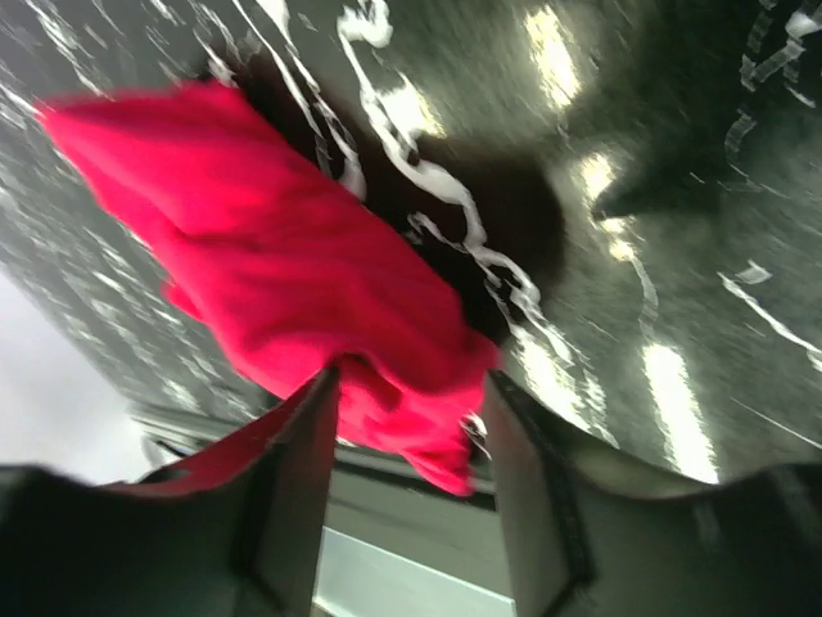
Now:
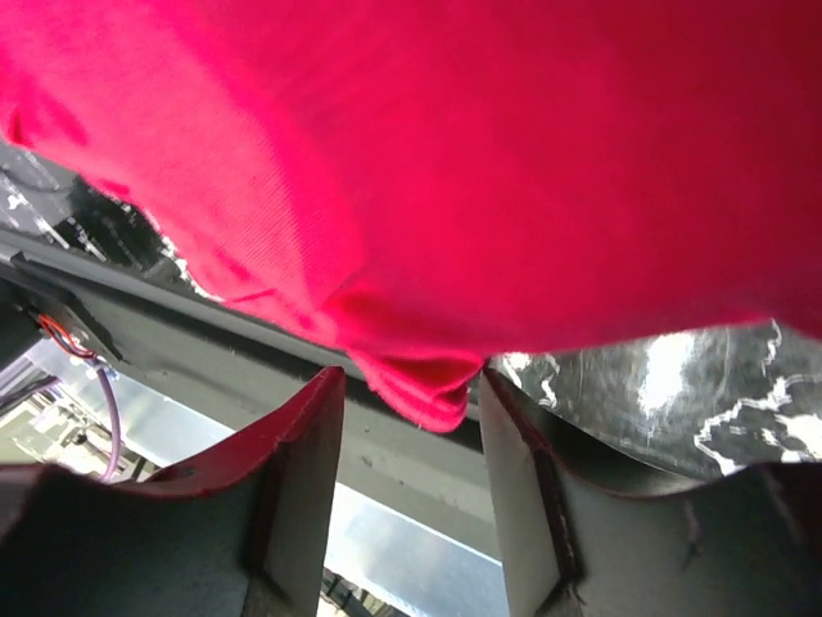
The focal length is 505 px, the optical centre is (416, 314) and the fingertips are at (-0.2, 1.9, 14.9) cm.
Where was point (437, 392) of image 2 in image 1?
[451, 469]
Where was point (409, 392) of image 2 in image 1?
[435, 471]
